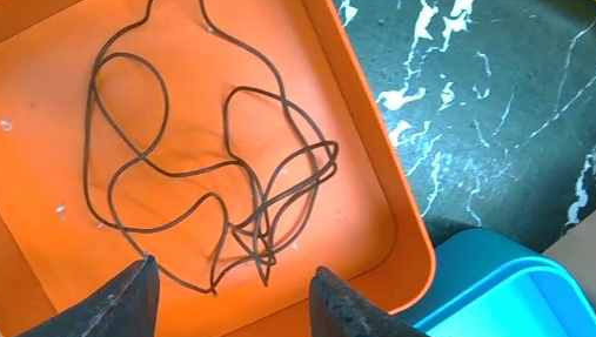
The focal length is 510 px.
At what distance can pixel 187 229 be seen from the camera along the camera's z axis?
25.7 cm

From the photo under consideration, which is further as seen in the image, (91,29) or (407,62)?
(407,62)

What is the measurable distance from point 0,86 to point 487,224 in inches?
10.14

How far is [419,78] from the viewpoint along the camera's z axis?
264mm

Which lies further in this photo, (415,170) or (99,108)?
(415,170)

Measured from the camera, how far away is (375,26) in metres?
0.26

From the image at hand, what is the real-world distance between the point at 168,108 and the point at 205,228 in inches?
2.48

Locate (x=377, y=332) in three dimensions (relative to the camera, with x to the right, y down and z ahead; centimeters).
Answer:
(1.4, 3.0, 9.2)

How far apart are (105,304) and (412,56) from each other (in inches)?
8.08

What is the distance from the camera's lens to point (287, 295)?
26.7 cm

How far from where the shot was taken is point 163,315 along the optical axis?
0.26 metres

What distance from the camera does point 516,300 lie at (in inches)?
11.16

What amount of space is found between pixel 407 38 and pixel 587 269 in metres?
0.14

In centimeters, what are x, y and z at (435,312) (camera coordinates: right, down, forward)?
(5.9, 6.3, 22.3)

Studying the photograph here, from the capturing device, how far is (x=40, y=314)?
235 mm

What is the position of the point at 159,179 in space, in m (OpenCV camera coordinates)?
(-0.070, 0.005, 0.251)

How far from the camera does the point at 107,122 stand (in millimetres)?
245

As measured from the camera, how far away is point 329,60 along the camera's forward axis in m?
0.25

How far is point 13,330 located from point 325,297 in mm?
164

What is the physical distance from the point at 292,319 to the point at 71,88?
0.16m
